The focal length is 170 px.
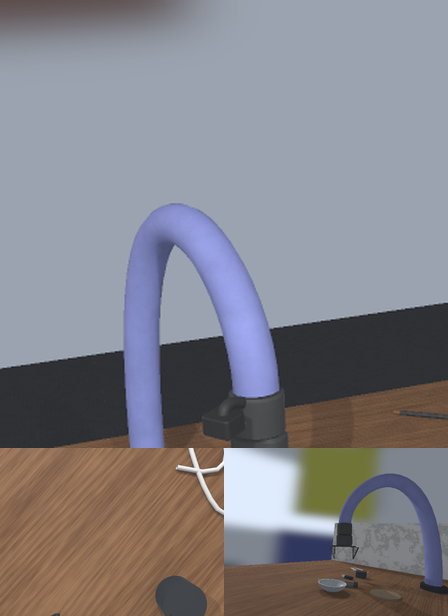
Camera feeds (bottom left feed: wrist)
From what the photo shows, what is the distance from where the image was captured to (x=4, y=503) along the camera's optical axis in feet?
0.637

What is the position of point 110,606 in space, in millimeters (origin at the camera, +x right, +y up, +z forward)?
(-1, -91, 208)

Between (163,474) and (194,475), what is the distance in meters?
0.037

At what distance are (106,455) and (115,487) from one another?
38mm

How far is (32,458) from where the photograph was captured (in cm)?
19.3

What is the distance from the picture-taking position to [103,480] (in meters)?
0.199

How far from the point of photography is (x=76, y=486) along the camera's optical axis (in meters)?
0.198

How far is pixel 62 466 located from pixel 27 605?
0.168m

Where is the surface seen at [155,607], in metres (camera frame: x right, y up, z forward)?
(0.054, -0.093, 0.211)

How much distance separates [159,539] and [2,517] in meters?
0.184

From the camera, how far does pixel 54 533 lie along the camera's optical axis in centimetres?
19.9

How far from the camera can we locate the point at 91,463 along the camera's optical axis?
0.198m

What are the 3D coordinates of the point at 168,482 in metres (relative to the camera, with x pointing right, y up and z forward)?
(0.068, 0.060, 0.204)

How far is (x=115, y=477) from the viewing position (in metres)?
0.200

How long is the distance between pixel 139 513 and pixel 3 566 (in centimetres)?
16.9

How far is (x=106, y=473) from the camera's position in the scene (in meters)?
0.199

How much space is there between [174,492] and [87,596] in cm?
16.3

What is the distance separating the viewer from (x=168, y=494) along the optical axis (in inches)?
8.07
